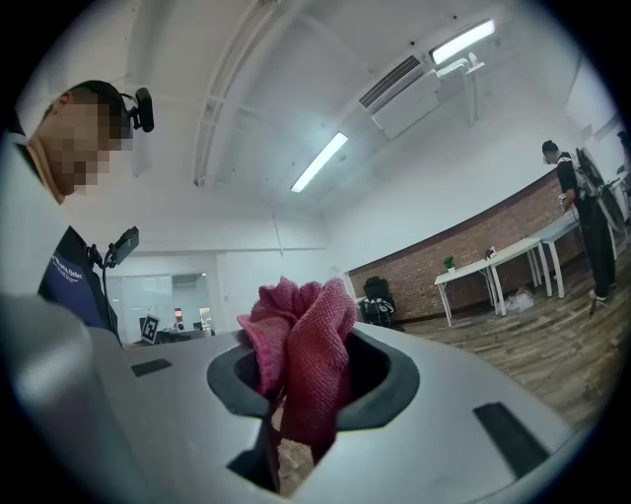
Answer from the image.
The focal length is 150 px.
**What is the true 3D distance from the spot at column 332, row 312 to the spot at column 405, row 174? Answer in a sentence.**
The distance of the spot at column 332, row 312 from the spot at column 405, row 174 is about 10.8 feet.

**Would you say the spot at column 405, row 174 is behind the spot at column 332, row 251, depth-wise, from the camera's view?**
Nope.

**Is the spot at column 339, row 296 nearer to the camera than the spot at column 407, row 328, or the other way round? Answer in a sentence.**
Checking the spot at column 407, row 328 against the spot at column 339, row 296, the one with less depth is the spot at column 339, row 296.

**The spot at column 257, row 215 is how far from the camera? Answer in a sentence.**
The range from the camera to the spot at column 257, row 215 is 9.7 feet.

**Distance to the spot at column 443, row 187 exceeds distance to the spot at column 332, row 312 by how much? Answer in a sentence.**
The depth gap between the spot at column 332, row 312 and the farther spot at column 443, row 187 is 6.2 feet.

